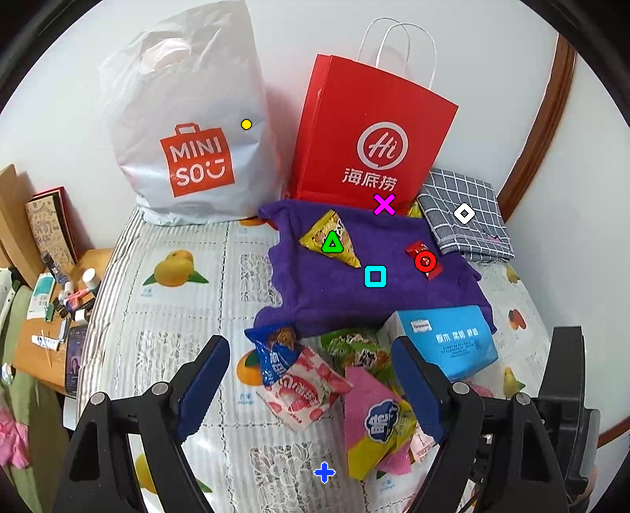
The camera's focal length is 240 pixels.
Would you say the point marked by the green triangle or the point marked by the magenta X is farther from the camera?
point marked by the magenta X
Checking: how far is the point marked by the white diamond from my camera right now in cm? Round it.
47
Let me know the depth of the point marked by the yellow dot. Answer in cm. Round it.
24
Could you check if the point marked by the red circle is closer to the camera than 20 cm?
No
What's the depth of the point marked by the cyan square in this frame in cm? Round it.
35
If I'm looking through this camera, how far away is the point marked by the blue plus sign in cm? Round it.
17
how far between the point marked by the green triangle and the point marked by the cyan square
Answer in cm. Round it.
8
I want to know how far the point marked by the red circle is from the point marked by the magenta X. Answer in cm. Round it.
13
